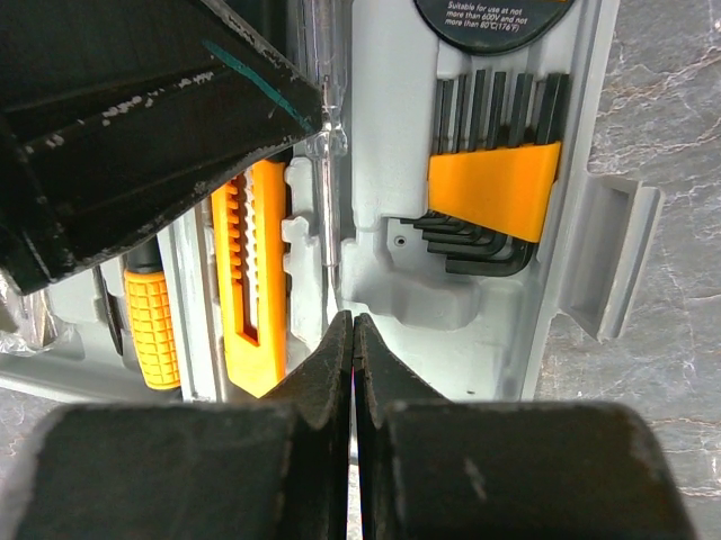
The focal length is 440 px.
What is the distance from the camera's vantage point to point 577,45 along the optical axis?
110 millimetres

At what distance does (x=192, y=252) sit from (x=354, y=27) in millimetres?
90

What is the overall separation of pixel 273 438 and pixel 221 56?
94 mm

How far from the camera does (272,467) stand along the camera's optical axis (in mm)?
32

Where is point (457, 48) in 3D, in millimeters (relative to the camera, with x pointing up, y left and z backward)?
(61, -27, -119)

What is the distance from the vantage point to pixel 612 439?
0.109ft

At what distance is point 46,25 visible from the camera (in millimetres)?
74

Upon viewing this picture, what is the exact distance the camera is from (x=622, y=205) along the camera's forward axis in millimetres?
104

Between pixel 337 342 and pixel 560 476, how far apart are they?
85 mm

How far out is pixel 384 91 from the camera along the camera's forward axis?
12.6 cm

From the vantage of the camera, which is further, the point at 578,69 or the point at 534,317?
the point at 534,317

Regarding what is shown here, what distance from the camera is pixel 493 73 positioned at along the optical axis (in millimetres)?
120

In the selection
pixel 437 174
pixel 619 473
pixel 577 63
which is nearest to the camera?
pixel 619 473

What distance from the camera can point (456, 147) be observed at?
0.419 feet

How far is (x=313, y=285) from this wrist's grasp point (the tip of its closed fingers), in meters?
0.019

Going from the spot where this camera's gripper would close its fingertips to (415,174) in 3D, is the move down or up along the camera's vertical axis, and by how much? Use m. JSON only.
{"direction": "up", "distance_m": 0.046}

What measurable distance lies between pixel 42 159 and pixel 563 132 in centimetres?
11.8

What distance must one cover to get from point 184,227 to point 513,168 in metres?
0.110

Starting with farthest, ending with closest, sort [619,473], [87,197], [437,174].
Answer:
1. [437,174]
2. [87,197]
3. [619,473]

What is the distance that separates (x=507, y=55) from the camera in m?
0.117

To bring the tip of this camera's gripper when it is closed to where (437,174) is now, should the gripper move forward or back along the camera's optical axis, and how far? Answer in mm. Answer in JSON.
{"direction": "back", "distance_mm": 18}

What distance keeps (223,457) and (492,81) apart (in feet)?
0.395

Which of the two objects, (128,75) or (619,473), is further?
(128,75)

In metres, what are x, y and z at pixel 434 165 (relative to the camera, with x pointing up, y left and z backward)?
(0.031, -0.022, -0.131)

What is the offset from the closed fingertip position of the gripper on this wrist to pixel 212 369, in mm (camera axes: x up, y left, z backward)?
(-21, 55, -23)

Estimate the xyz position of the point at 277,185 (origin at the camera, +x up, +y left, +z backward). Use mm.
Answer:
(29, 27, -145)

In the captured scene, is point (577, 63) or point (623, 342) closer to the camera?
point (577, 63)
